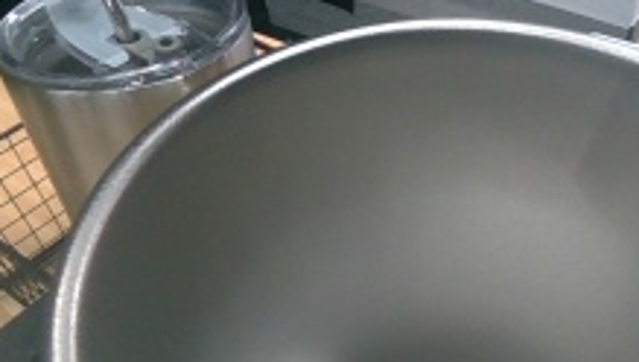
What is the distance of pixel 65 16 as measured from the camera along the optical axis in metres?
0.247

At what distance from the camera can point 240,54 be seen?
0.763ft

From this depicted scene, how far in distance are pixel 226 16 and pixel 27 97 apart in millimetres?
71

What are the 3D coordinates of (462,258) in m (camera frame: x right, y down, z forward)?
(0.026, 0.014, 0.114)

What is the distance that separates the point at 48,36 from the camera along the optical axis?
0.778ft

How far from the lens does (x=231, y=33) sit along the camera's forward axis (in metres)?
0.229

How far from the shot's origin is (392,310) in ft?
0.390

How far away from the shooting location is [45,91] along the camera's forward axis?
8.58 inches

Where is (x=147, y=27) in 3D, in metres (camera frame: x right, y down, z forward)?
(-0.060, -0.054, 0.239)

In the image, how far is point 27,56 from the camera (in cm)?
22.7

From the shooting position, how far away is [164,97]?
0.218 metres

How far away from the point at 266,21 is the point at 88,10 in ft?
4.824

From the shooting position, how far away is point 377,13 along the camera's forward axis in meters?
1.923

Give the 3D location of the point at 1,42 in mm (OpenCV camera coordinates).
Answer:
(-105, -46, 232)
